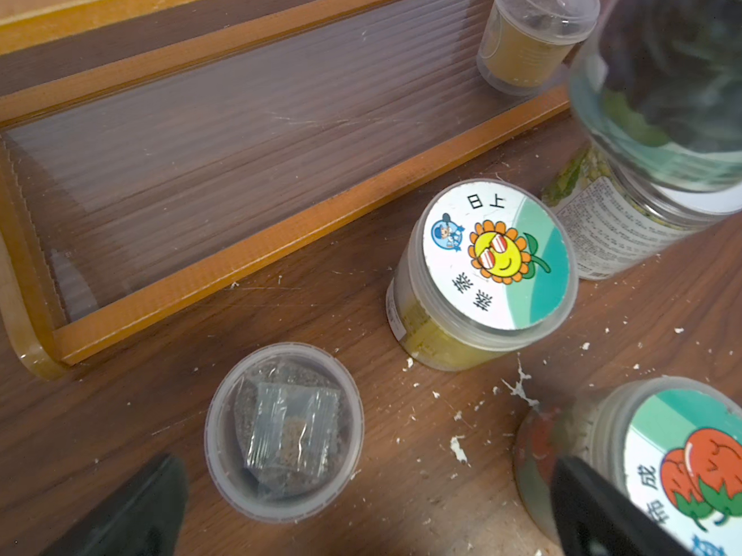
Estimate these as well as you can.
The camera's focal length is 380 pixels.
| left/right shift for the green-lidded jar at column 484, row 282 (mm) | right by 59 |
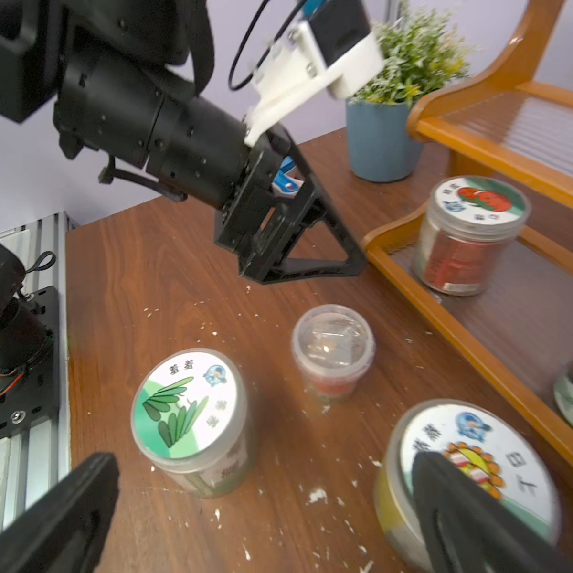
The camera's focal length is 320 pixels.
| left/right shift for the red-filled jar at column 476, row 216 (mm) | right by 208 |
